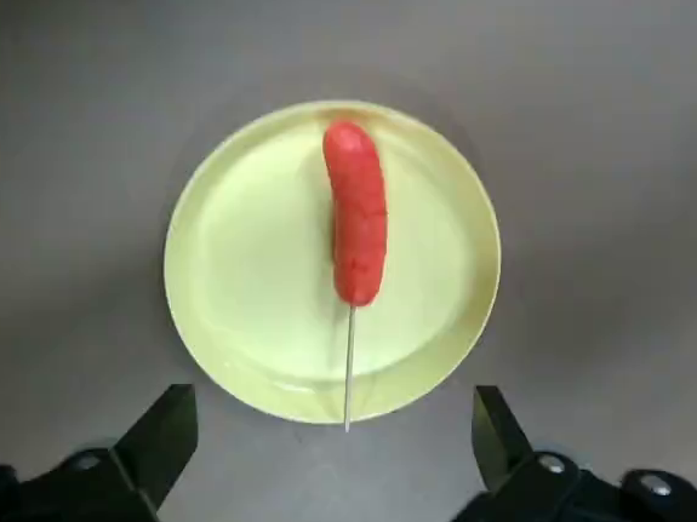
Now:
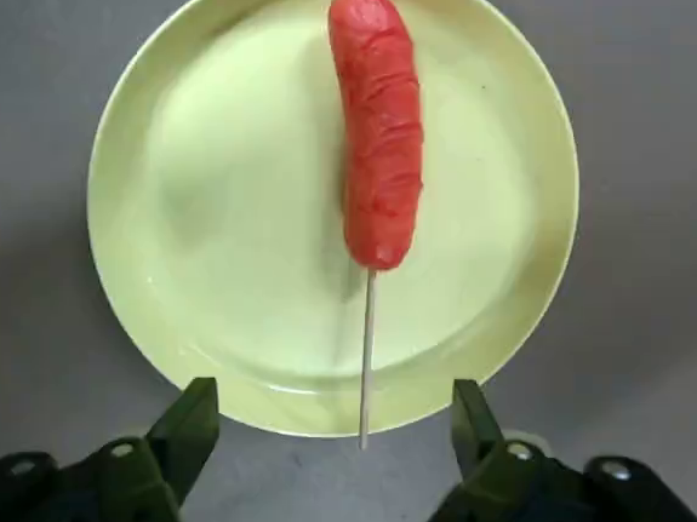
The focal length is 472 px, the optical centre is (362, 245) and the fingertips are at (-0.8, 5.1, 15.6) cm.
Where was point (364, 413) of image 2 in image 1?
[347, 407]
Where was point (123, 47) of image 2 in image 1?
[187, 157]
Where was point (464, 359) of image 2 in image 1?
[424, 367]
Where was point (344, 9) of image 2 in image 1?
[334, 139]
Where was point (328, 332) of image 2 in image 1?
[323, 347]
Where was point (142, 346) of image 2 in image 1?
[196, 356]
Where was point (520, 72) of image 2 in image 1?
[457, 173]
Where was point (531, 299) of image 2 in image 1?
[471, 325]
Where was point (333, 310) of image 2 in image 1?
[327, 331]
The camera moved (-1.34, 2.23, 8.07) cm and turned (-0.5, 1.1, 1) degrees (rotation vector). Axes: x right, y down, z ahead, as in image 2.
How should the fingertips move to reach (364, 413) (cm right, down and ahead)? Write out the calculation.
Same point in image 1: (347, 407)
Lens distortion: small
With the camera's turn undone = (347, 407) rotated by (0.5, -1.1, -1) degrees = (341, 403)
Disparity in x = 341 - 364 = -23 px
Pixels from centre = 341 - 362 = -21 px
Depth = (focal length * move right - pixels from centre * move ahead) / disparity = (472 * (-1.34) - (-21) * 8.07) / (-23) = (-632.48 - (-169.47)) / (-23) = -463.01 / (-23) = 20.1 cm
Right of the camera = (x - centre x) * depth / focal length = (364 - 362) * 20.1 / 472 = 0.1 cm
Down from the camera = (y - centre y) * depth / focal length = (413 - 245) * 20.1 / 472 = 7.2 cm
From the fingertips = (right, down, depth) - fingertips = (0.1, 7.2, 20.1) - (-0.8, 5.1, 15.6) = (0.9, 2.1, 4.5) cm
Between the fingers? no
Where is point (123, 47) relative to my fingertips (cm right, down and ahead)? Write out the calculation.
Same point in image 1: (187, 157)
Lens distortion: small
With the camera's turn undone = (187, 157) rotated by (0.5, -1.1, -1) degrees = (175, 155)
Disparity in y = 155 - 47 = 108 px
Pixels from centre = 155 - 245 = -90 px
Depth = (focal length * move down - pixels from centre * move ahead) / disparity = (472 * 2.23 - (-90) * 8.07) / 108 = (1052.56 - (-726.3)) / 108 = 1778.86 / 108 = 16.5 cm
Right of the camera: about -8.5 cm
Down from the camera: about -7.0 cm
From the fingertips = (right, down, depth) - fingertips = (-8.5, -7.0, 16.5) - (-0.8, 5.1, 15.6) = (-7.7, -12.1, 0.9) cm
Between the fingers? no
